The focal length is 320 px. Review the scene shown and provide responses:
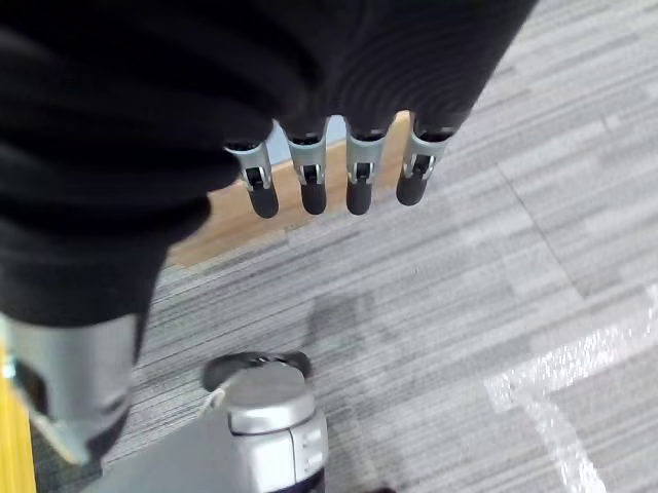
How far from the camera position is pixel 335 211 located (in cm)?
63.9

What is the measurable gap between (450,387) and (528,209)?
34.3 cm

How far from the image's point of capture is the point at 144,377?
625 millimetres

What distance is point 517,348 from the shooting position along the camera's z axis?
53.7 cm

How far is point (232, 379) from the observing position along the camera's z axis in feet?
1.061

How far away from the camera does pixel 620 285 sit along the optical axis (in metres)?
0.533

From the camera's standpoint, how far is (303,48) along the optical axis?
64 millimetres

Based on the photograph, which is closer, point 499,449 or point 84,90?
point 84,90

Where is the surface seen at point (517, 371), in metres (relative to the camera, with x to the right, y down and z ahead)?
(0.332, 0.173, 0.530)

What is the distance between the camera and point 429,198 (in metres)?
0.618

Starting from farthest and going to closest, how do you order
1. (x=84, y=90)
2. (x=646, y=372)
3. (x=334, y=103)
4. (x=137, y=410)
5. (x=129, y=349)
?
(x=137, y=410), (x=646, y=372), (x=129, y=349), (x=334, y=103), (x=84, y=90)

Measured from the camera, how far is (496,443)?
51.4 centimetres

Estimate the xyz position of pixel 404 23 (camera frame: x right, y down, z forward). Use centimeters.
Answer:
(1.8, -4.7, 6.4)

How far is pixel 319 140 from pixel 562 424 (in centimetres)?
61.2

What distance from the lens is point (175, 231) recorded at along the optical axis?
95 millimetres

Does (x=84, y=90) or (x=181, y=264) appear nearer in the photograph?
(x=84, y=90)

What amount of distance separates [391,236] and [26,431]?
2.060 ft

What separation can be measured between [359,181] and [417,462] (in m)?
0.530

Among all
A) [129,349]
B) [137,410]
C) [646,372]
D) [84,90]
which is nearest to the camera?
[84,90]

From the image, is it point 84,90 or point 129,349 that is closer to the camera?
point 84,90

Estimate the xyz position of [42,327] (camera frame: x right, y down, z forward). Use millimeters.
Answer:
(-83, 20, 102)

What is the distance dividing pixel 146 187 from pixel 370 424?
1.855 ft

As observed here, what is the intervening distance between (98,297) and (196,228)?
0.036 meters
